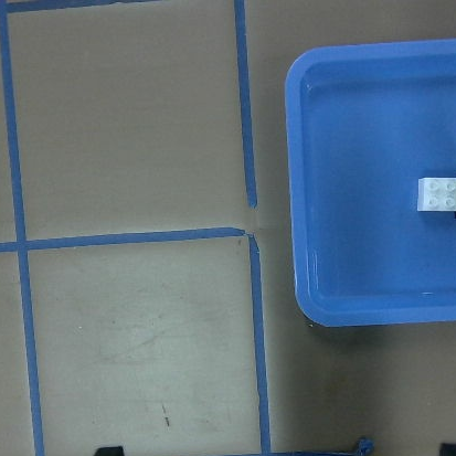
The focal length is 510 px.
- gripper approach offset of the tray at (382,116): 14.7 in
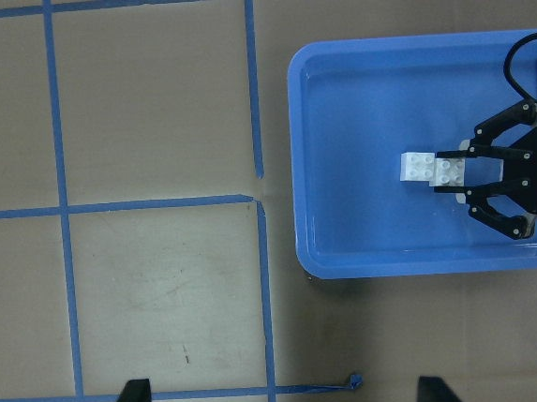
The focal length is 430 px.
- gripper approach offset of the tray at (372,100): 14.7 in
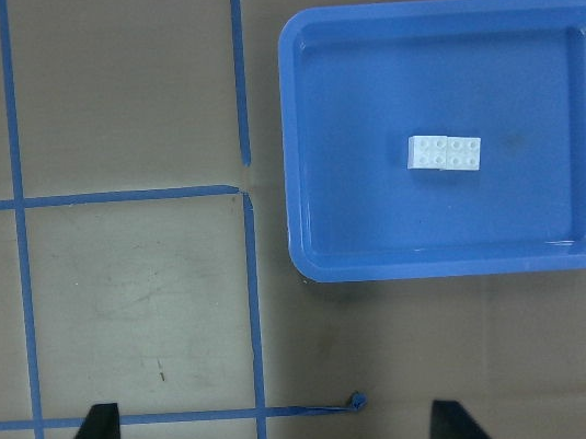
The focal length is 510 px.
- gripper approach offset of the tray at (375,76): 14.9 in
